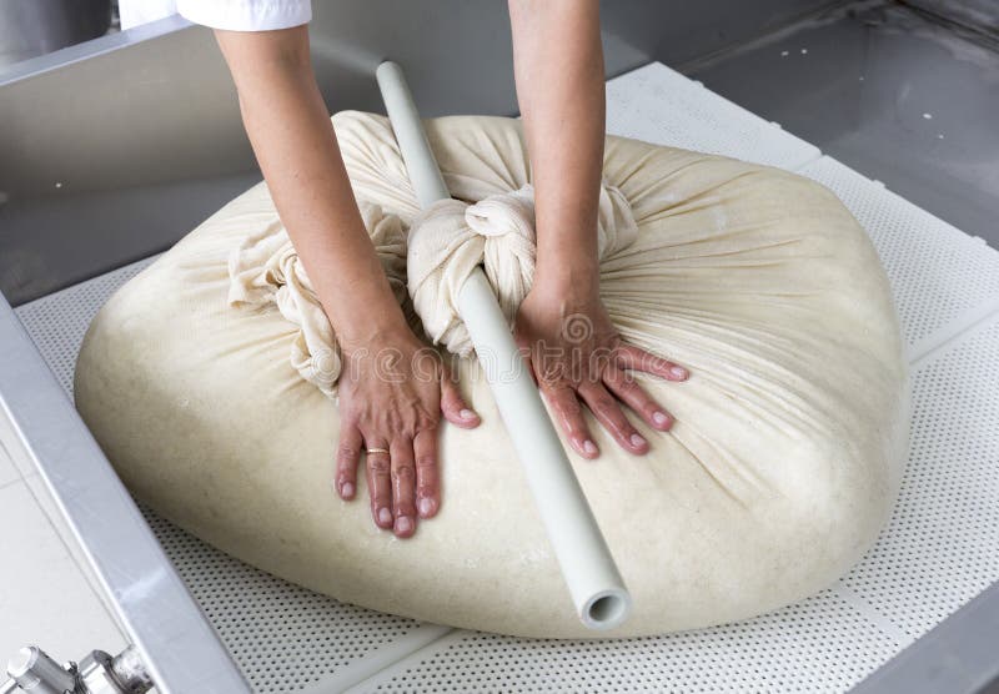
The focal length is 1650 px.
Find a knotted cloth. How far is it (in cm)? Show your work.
Pixel: (487, 549)
Endpoints: (75, 387), (905, 393)
Apparent size = sqrt((905 - 75)^2 + (393 - 387)^2) = 830 px
True size ≈ 76.6 cm
Distance from the camera = focal length * true size / apparent size = 1650 * 76.6 / 830 = 152.3 cm
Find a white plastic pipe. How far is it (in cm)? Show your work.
Pixel: (517, 396)
Endpoints: (382, 66), (612, 625)
Apparent size = sqrt((612 - 382)^2 + (625 - 66)^2) = 604 px
True size ≈ 48.0 cm
Distance from the camera = focal length * true size / apparent size = 1650 * 48.0 / 604 = 131.1 cm
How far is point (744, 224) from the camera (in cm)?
170.1
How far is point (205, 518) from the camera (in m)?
1.532
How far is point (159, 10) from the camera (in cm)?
192.3
